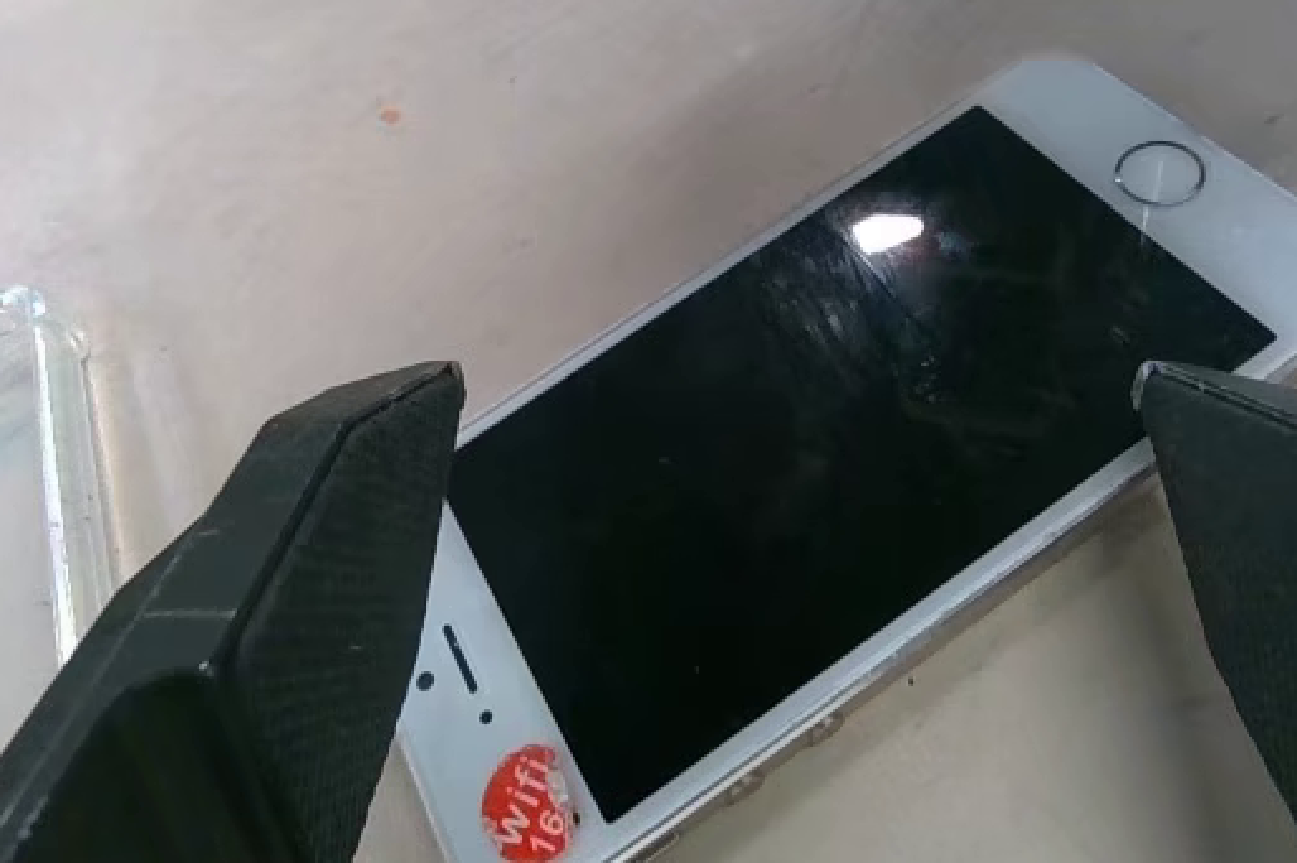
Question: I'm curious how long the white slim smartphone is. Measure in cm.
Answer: 11.9

